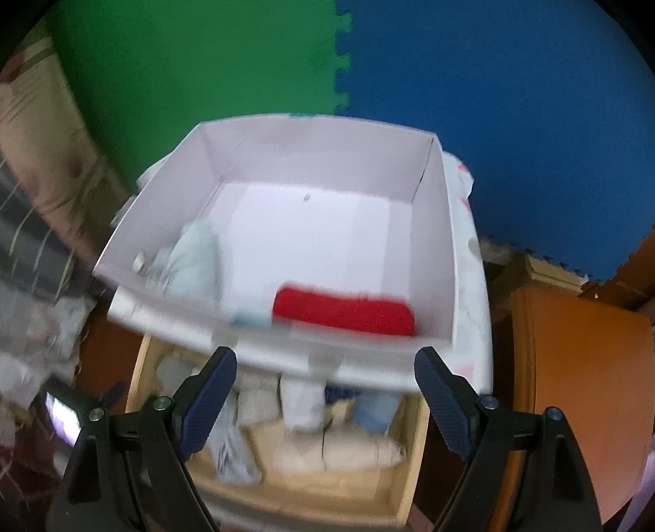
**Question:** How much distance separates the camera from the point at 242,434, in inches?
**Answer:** Looks like 11.0 in.

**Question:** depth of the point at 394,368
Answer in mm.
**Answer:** Looks like 217 mm.

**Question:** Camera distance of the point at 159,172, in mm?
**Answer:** Roughly 241 mm.

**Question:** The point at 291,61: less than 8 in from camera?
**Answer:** No

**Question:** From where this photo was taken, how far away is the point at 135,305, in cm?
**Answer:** Close to 25.5 cm.

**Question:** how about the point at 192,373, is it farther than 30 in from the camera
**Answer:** No

